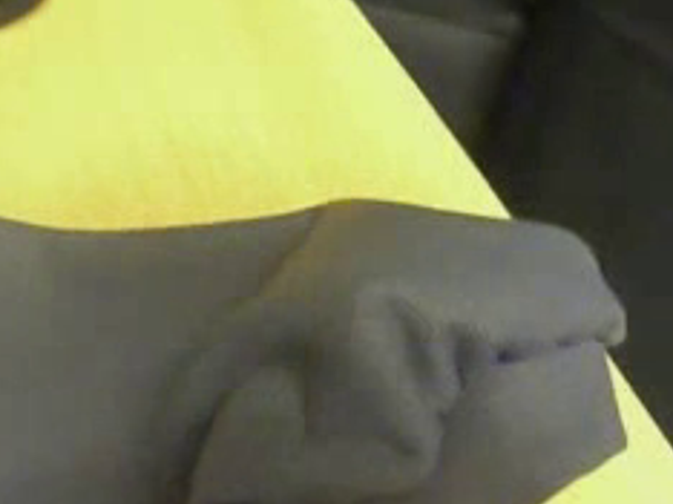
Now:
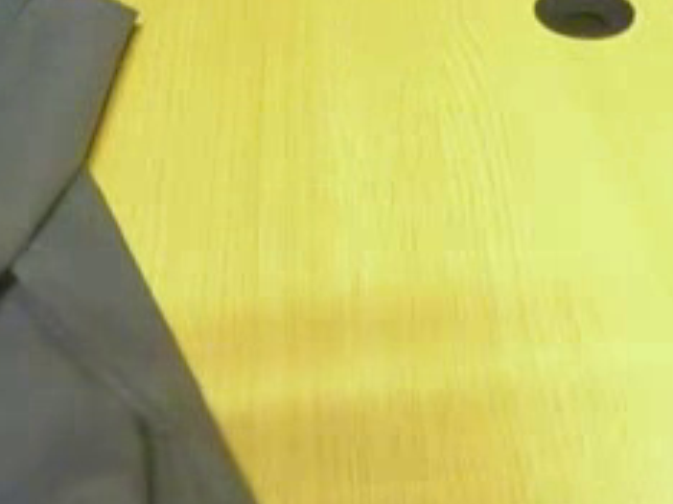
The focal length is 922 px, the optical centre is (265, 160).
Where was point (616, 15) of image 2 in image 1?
out of view
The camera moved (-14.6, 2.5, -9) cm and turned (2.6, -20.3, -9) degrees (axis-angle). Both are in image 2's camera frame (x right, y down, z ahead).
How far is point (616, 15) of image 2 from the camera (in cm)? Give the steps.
In image 1: out of view, so can't triangulate
Depth by eye ≈ 46.4 cm
